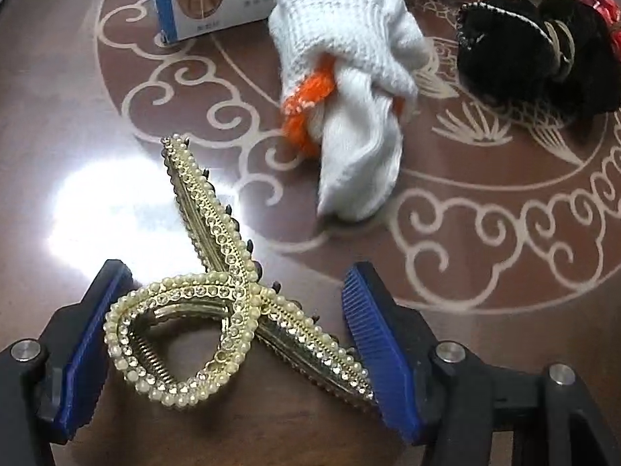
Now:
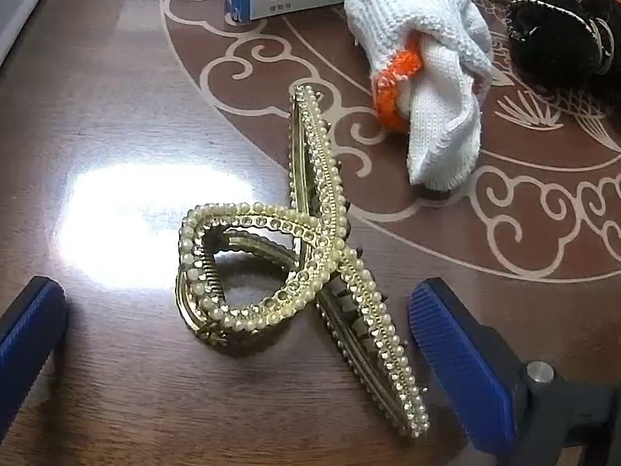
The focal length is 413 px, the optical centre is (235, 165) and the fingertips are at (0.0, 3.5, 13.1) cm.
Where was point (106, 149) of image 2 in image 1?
[35, 183]
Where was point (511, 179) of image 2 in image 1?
[441, 202]
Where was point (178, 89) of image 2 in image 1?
[103, 117]
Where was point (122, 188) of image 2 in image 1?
[49, 220]
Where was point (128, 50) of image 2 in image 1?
[61, 77]
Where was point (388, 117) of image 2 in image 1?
[300, 143]
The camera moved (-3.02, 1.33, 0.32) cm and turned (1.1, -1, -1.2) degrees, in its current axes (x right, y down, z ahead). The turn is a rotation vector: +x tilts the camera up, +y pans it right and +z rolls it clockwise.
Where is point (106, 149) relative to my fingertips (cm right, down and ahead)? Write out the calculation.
Match in image 1: (35, 183)
Lens distortion: too large to triangulate
Depth by eye ≈ 15.2 cm
Right of the camera ≈ -4.9 cm
Down from the camera ≈ -0.6 cm
From the fingertips = (right, down, depth) − fingertips = (-4.9, -0.6, 15.2) − (0.0, 3.5, 13.1) = (-4.9, -4.1, 2.1) cm
Would the fingertips close on that exact spot? no
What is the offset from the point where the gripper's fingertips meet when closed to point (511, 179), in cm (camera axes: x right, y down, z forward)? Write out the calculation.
Match in image 1: (441, 202)
Lens distortion: too large to triangulate
Depth by eye ≈ 14.2 cm
Right of the camera ≈ 11.4 cm
Down from the camera ≈ 0.6 cm
From the fingertips = (right, down, depth) − fingertips = (11.4, 0.6, 14.2) − (0.0, 3.5, 13.1) = (11.4, -2.9, 1.1) cm
Would the fingertips close on that exact spot? no
